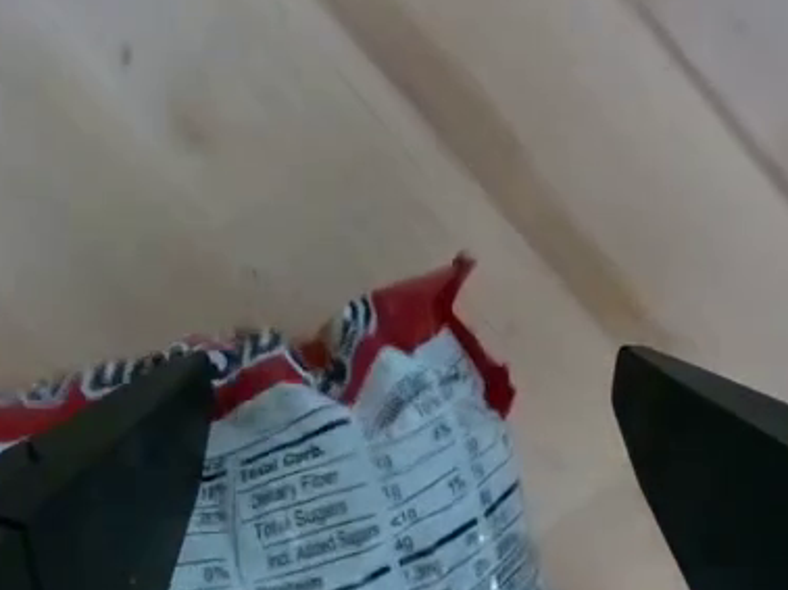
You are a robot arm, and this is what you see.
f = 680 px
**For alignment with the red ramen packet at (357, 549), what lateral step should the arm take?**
left: 1.2 centimetres

